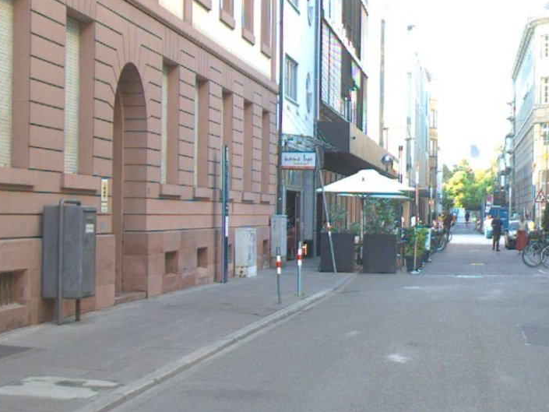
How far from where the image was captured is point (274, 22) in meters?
35.4

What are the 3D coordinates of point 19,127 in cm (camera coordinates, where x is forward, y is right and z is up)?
(1614, -315, 93)

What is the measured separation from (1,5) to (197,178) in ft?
36.7

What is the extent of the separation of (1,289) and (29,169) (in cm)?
153

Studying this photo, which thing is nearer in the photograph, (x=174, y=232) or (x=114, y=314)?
(x=114, y=314)

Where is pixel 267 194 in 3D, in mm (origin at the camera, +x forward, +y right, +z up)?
(34856, -185, 313)

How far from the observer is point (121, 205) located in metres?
21.8

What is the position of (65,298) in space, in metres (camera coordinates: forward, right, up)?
(16.36, -2.62, -1.12)

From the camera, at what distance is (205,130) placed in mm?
26805

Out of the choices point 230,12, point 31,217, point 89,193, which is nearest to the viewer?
point 31,217

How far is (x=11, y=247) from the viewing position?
15354mm

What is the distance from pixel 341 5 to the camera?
5179 centimetres

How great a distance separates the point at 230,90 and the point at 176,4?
532 cm

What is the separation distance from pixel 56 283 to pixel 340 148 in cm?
2873

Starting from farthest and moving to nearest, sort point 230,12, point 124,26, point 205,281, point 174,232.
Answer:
1. point 230,12
2. point 205,281
3. point 174,232
4. point 124,26

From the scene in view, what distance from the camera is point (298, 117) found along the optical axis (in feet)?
134

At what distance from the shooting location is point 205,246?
2619 centimetres

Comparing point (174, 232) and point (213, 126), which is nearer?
point (174, 232)

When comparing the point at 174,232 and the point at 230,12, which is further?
the point at 230,12

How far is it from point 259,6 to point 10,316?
19102 mm

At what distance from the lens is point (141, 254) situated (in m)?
21.8

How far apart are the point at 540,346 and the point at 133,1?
8.97m

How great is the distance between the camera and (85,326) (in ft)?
55.2
